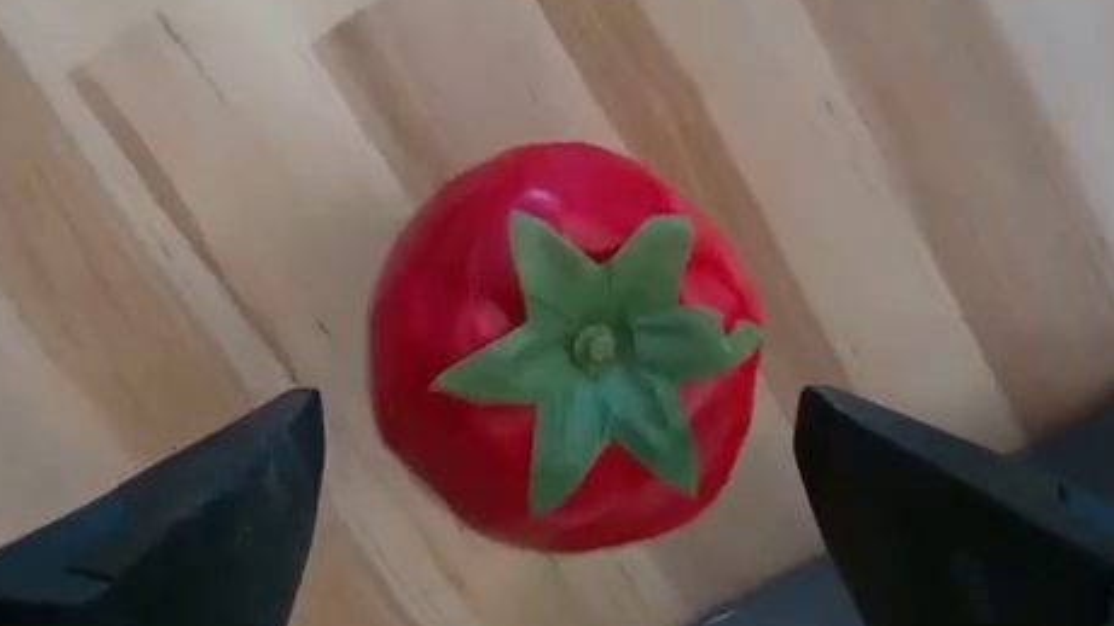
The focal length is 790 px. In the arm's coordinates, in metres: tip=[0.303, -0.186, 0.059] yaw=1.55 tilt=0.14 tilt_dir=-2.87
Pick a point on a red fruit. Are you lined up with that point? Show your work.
Red fruit: at (564, 344)
Going straight down, the gripper lands at: (575, 411)
Error right in the image ≈ -0.002 m
Error up in the image ≈ 0.009 m
Image right, in the arm's axes = (cos(yaw), sin(yaw)) = (cos(1.55), sin(1.55)) = (0.021, 1.000)
Image up, in the arm's axes = (-sin(yaw), cos(yaw)) = (-1.000, 0.021)
Move = error right × image right + error up × image up = -0.002 × (0.021, 1.000) + 0.009 × (-1.000, 0.021) = (-0.009, -0.002) m
New position = tip + move = (0.303, -0.186) + (-0.009, -0.002) = (0.294, -0.188) m
Distance to move = √((-0.009)² + (-0.002)²) = 0.009 m
Lined up (within 0.02 m)? 0.009 < 0.02, so yes
